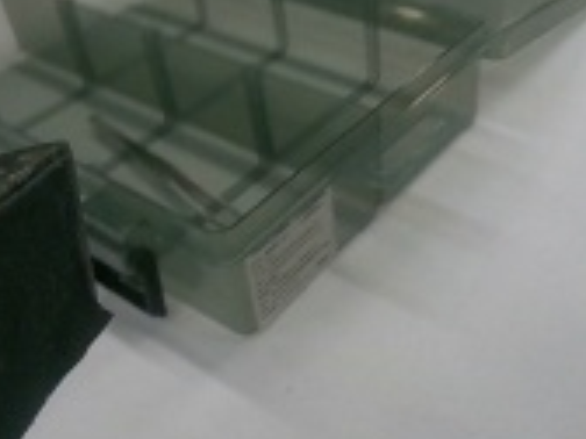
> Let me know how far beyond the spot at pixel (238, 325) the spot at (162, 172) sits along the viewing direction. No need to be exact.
~62 millimetres.
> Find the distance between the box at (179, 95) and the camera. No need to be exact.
~284 millimetres.
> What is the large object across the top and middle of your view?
It is an open, see-through plastic box with divided compartments.
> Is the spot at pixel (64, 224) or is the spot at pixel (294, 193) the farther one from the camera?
The spot at pixel (294, 193).
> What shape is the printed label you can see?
The label is rectangular.
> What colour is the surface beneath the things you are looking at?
White or pale grey.
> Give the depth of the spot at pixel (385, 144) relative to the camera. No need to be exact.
~225 millimetres.
